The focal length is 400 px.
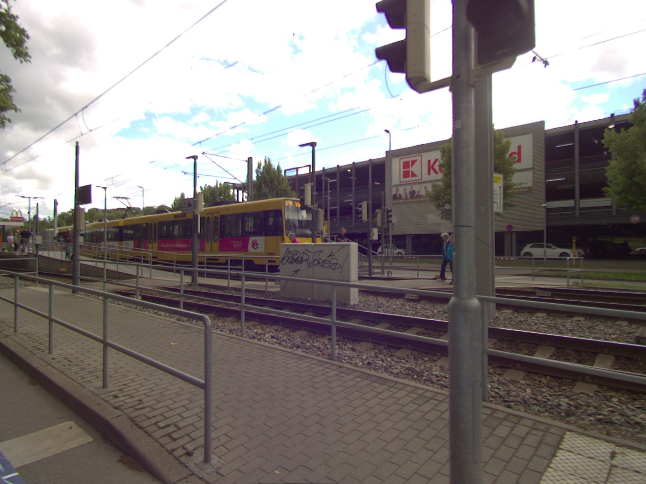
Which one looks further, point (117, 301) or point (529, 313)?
point (117, 301)

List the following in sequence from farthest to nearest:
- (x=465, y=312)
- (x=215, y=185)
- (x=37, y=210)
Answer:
(x=215, y=185), (x=37, y=210), (x=465, y=312)

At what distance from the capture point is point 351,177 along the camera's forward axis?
2113 inches

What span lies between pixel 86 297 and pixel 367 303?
7166 millimetres

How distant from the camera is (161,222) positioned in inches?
1005

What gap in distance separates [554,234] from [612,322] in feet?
152

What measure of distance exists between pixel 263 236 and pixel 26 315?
12963 mm

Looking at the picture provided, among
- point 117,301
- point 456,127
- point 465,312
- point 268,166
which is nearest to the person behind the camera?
point 456,127

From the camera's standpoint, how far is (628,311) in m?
8.96

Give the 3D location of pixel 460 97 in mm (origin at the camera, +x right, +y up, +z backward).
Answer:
(708, 728, -2137)

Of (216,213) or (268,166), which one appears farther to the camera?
(268,166)

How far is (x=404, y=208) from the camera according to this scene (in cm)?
4357

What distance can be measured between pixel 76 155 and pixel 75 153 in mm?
34

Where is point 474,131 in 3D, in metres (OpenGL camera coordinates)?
(0.75, 0.54, -2.05)

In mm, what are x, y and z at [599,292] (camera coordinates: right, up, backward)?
(7768, -1379, -11920)

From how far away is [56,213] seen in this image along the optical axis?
1813 inches

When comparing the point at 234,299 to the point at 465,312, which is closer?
the point at 465,312

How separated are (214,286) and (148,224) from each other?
16763mm

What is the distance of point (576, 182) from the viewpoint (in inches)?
1337

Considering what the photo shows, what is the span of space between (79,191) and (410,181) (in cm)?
3659

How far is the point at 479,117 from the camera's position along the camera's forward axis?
2045 millimetres

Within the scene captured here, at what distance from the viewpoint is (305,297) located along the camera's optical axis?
9955 millimetres

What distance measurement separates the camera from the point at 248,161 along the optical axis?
27321 millimetres
